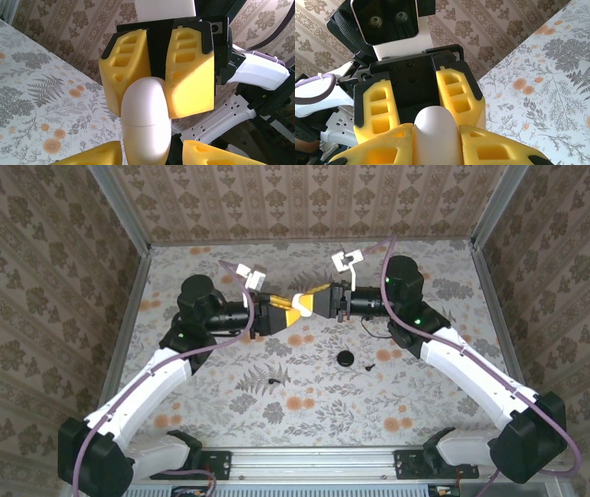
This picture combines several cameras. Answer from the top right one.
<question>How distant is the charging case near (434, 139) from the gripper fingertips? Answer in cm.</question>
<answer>The gap is 1.7 centimetres.</answer>
